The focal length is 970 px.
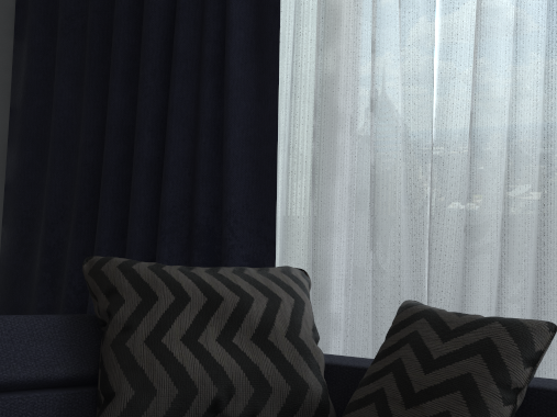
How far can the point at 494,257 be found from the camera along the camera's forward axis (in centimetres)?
288

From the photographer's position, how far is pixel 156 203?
377 cm

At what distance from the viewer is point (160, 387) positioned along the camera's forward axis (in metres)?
2.14

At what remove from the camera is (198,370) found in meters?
2.17

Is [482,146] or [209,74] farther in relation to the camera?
[209,74]

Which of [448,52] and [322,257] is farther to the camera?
[322,257]

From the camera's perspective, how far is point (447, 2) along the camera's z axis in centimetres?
301

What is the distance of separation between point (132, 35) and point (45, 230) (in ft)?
2.99

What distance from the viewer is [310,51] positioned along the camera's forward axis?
11.2ft

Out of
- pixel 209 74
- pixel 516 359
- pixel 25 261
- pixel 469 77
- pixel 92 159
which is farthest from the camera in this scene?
pixel 25 261

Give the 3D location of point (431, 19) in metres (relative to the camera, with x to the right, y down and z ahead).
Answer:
(0.48, -0.60, 3.04)

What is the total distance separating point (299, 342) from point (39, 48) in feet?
8.19

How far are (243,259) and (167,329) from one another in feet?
3.93

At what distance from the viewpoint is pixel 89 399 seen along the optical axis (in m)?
2.22

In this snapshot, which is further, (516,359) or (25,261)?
(25,261)

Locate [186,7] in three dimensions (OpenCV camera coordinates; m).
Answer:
(-0.35, -0.76, 3.67)

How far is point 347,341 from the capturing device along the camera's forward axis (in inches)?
124

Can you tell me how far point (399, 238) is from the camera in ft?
10.2

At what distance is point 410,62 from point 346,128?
34 centimetres

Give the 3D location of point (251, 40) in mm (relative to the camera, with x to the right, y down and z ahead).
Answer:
(-98, -609, 3501)

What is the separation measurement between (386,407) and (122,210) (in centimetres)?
207

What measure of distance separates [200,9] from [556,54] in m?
1.47

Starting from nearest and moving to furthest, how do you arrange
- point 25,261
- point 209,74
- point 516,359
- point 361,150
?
1. point 516,359
2. point 361,150
3. point 209,74
4. point 25,261
